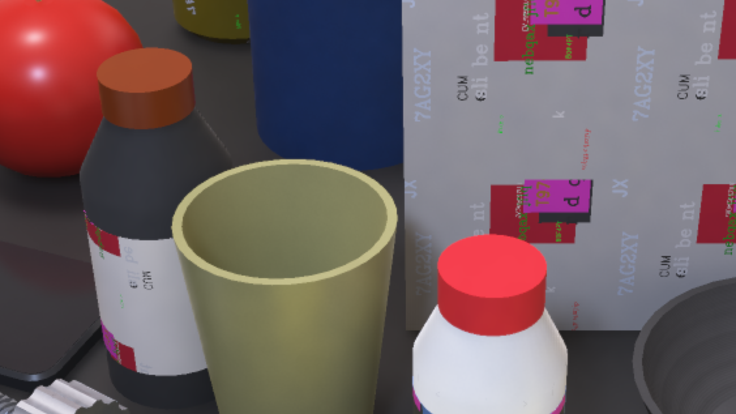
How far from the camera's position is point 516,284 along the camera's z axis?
408 millimetres

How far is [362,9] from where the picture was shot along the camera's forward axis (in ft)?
1.991

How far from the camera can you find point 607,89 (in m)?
0.496

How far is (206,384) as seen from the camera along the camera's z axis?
1.706 feet

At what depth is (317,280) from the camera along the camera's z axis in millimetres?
433

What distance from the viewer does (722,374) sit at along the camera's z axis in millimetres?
516

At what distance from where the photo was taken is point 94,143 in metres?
0.487

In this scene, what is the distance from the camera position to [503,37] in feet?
1.597

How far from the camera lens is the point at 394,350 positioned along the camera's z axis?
0.545m
